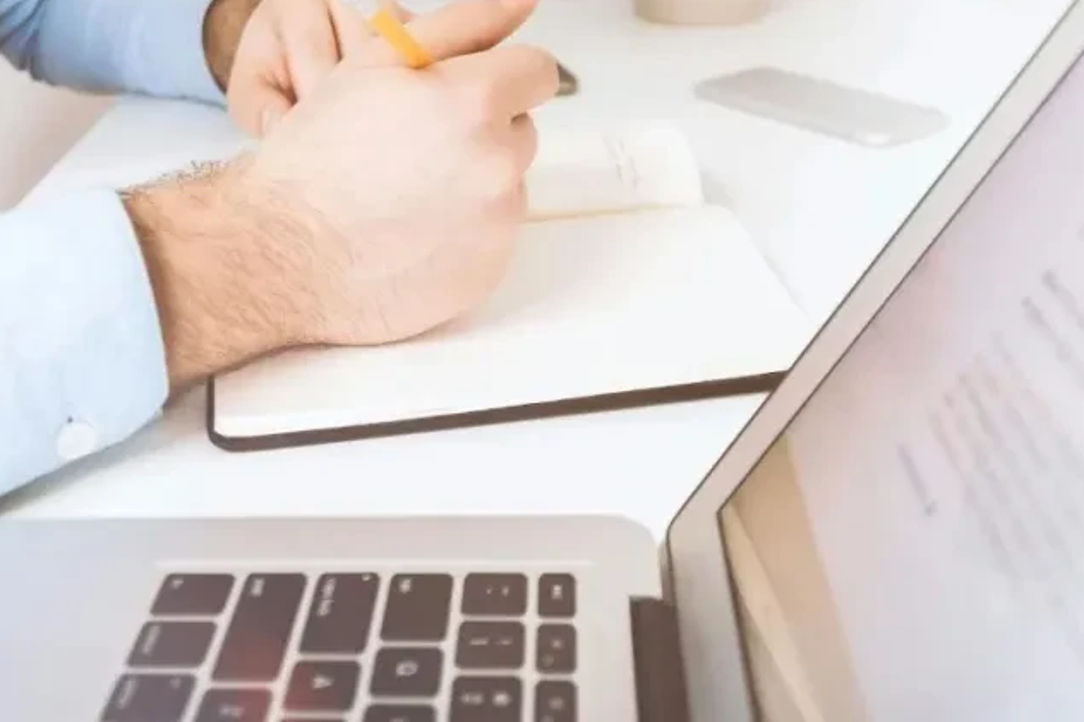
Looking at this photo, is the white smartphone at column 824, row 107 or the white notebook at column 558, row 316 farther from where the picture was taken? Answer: the white smartphone
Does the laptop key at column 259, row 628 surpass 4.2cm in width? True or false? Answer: false
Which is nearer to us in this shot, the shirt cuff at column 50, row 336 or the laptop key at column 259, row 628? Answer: the laptop key
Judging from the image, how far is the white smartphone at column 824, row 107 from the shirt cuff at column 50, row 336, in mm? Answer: 447mm
